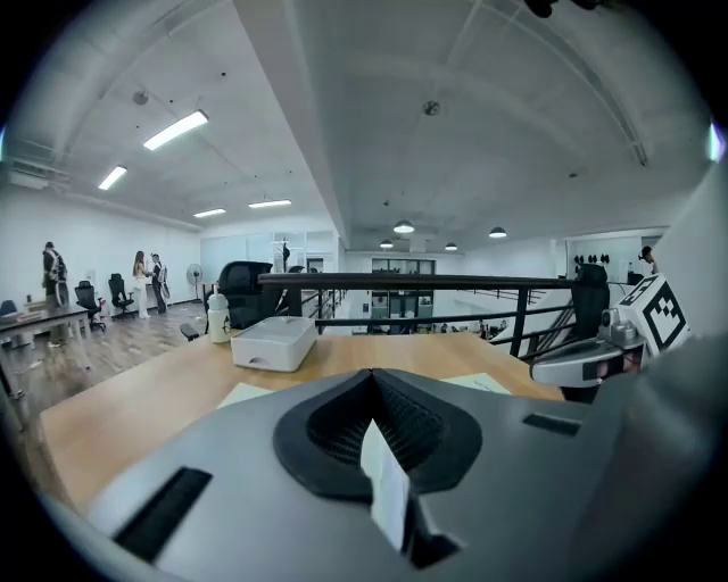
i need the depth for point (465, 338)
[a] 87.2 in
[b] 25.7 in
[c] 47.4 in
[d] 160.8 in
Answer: b
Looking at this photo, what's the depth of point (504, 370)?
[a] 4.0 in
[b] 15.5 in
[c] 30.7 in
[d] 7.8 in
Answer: b
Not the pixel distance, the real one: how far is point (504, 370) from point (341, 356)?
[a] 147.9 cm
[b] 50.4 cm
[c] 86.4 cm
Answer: b
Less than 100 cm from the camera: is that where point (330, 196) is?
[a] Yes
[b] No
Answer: b
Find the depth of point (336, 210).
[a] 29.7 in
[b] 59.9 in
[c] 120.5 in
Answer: c
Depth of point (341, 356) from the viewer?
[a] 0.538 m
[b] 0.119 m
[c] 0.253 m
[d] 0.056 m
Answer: a
